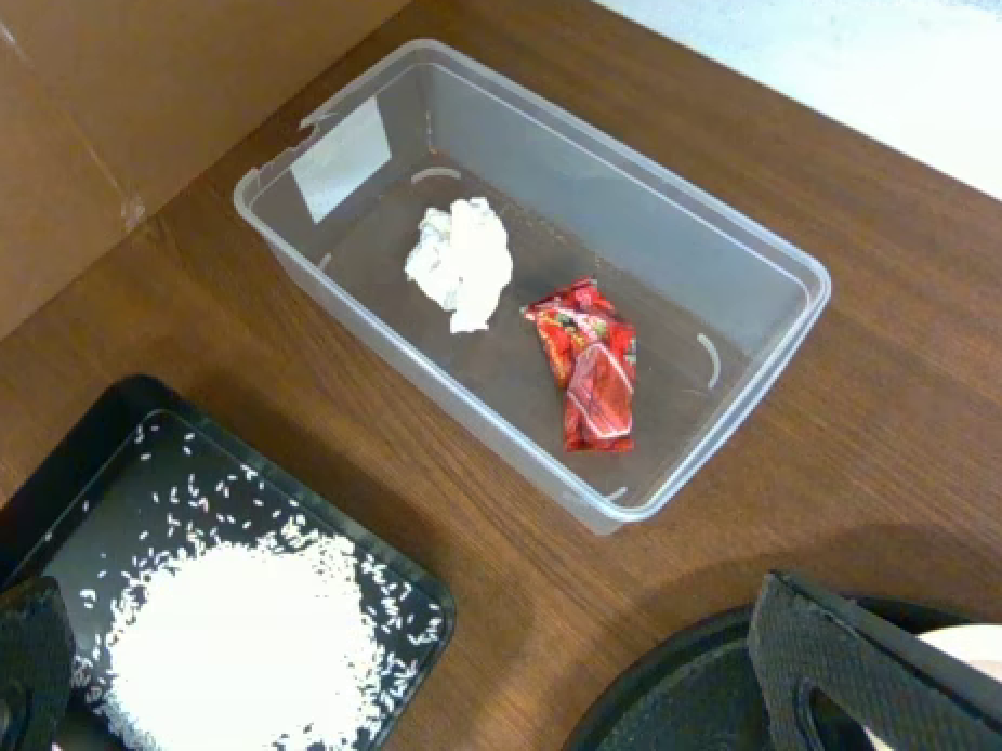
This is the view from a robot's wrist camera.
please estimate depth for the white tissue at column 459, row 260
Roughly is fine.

About 48 cm.

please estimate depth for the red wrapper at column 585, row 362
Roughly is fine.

About 44 cm.

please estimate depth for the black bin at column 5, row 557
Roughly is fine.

About 43 cm.

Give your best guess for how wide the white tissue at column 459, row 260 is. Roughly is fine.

About 7 cm.

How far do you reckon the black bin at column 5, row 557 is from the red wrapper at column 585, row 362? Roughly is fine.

I'd say 38 cm.

